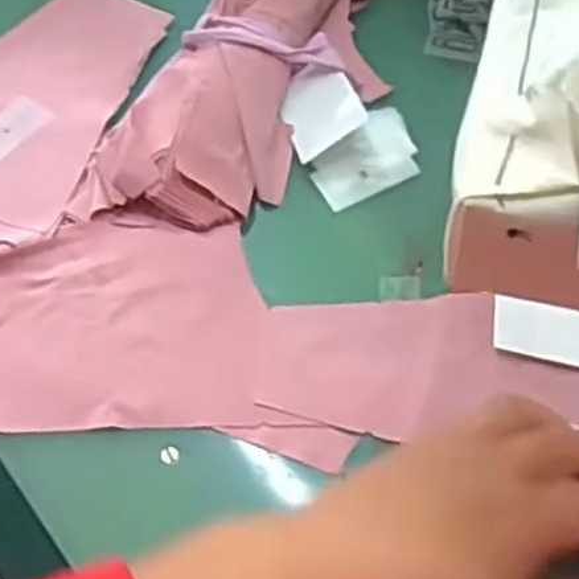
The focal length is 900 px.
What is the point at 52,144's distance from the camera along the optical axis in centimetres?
46.9

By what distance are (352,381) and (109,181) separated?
15.6 cm

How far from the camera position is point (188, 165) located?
1.400 feet

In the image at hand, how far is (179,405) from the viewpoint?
39.1 centimetres

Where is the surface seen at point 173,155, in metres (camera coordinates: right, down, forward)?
(-0.056, -0.065, 0.427)

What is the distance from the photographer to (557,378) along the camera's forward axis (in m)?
0.392

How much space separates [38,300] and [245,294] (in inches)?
3.83

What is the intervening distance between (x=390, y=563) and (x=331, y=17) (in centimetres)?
32.4

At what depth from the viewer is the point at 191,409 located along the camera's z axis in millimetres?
390

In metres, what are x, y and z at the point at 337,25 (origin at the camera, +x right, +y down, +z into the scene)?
(0.027, -0.149, 0.503)

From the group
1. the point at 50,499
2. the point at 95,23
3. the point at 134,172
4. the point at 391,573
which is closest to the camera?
the point at 391,573

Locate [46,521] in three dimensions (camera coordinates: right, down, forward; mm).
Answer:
(-99, 94, 367)

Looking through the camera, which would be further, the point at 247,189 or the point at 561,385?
the point at 247,189

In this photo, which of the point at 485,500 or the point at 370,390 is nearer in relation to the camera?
the point at 485,500

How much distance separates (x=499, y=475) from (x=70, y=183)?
26.1cm

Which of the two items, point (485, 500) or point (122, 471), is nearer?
point (485, 500)

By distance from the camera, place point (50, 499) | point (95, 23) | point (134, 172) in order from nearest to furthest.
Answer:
point (50, 499)
point (134, 172)
point (95, 23)

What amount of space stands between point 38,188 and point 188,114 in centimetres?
8.8

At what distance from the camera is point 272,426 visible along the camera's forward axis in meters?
0.384

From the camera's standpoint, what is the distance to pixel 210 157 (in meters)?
0.433

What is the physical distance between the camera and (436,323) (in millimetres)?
408

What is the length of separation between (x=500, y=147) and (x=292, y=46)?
27.9 cm

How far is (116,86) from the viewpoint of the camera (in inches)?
19.25
